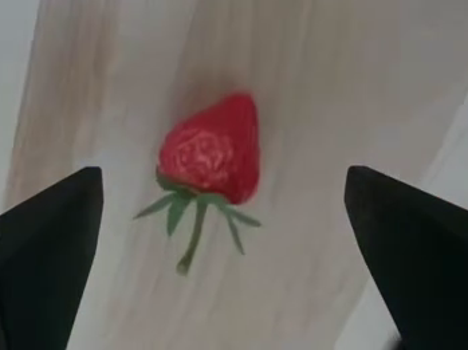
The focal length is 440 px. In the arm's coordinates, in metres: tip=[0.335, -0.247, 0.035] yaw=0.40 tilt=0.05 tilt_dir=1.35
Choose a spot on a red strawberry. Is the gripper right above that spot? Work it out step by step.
Red strawberry: pixel (212, 145)
Going straight down, the gripper lands at: (224, 170)
Offset right in the image ≈ -0.003 m
Offset up in the image ≈ 0.007 m
Image right, in the arm's axes = (cos(yaw), sin(yaw)) = (cos(0.40), sin(0.40)) = (0.921, 0.389)
Image up, in the arm's axes = (-sin(yaw), cos(yaw)) = (-0.389, 0.921)
Move = offset right · image right + offset up · image up = -0.003 · (0.921, 0.389) + 0.007 · (-0.389, 0.921) = (-0.005, 0.005) m
Goal = tip + move = (0.335, -0.247) + (-0.005, 0.005) = (0.330, -0.242) m
Length of the move = √((-0.005)² + 0.005²) = 0.007 m
Lined up (within 0.02 m)? 0.007 < 0.02, so yes
